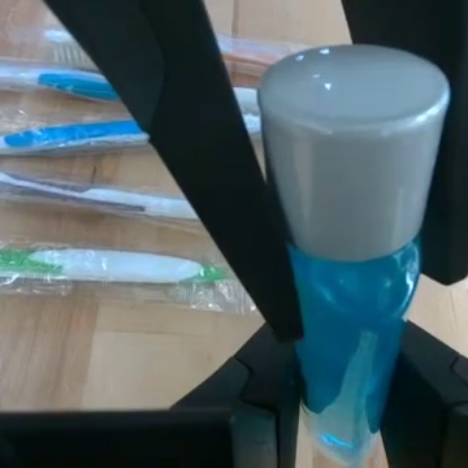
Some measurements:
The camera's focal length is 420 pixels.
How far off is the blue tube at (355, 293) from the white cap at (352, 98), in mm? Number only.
24
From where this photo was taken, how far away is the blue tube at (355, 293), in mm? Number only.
55
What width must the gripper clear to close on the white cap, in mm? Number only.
20
